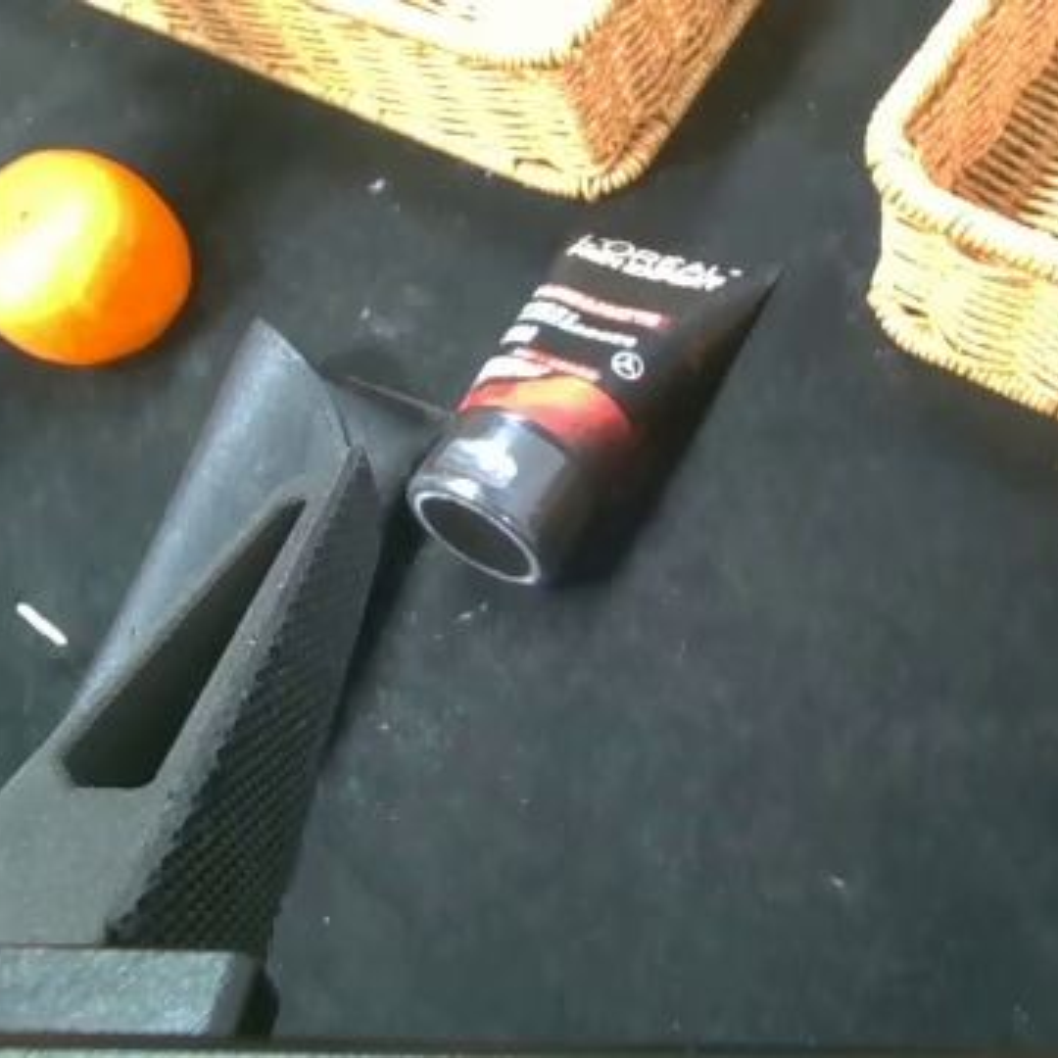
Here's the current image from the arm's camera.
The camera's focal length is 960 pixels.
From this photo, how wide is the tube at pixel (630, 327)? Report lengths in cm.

Something like 5.3 centimeters.

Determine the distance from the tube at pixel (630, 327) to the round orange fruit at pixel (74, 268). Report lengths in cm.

Roughly 19.6 centimeters in a straight line.

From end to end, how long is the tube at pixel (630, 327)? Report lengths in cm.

Approximately 12.3 centimeters.

